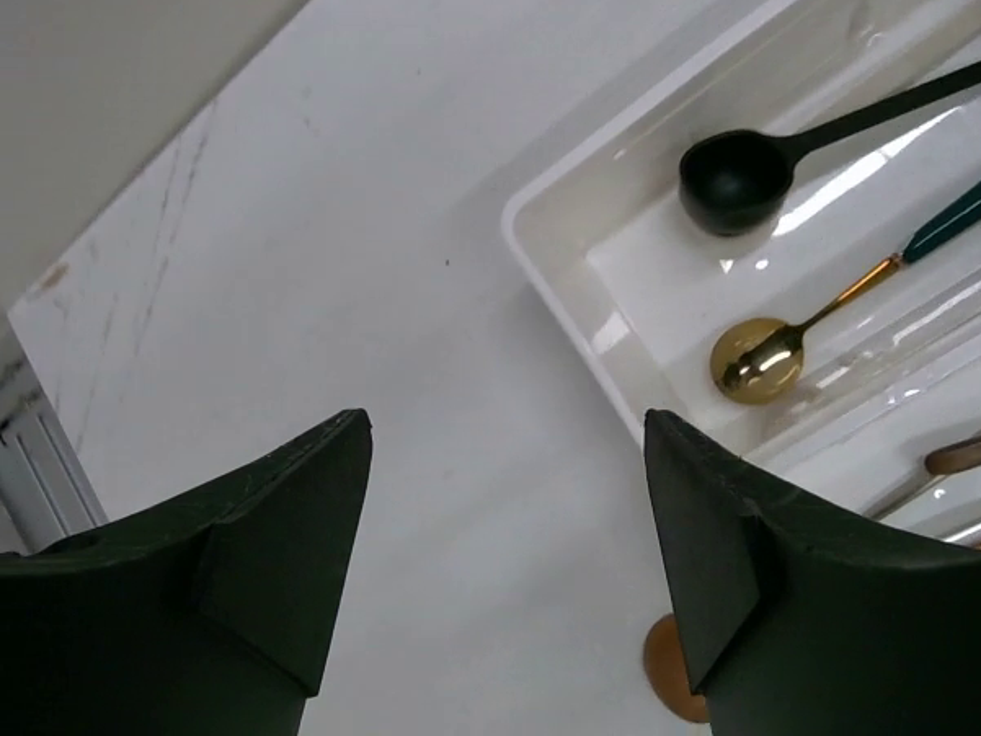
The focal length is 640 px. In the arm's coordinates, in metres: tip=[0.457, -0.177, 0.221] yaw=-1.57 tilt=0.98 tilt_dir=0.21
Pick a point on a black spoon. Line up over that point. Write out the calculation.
Black spoon: pixel (738, 173)
Spot straight below the gripper: (628, 402)
Error right in the image ≈ 0.059 m
Error up in the image ≈ 0.103 m
Image right, in the arm's axes = (cos(yaw), sin(yaw)) = (cos(-1.57), sin(-1.57)) = (0.001, -1.000)
Image up, in the arm's axes = (-sin(yaw), cos(yaw)) = (1.000, 0.001)
Move = error right * image right + error up * image up = 0.059 * (0.001, -1.000) + 0.103 * (1.000, 0.001) = (0.103, -0.059) m
New position = tip + move = (0.457, -0.177) + (0.103, -0.059) = (0.560, -0.236) m
Length of the move = sqrt(0.103^2 + (-0.059)^2) = 0.119 m
Lined up before the move (within 0.02 m)? 0.119 >= 0.02, so no
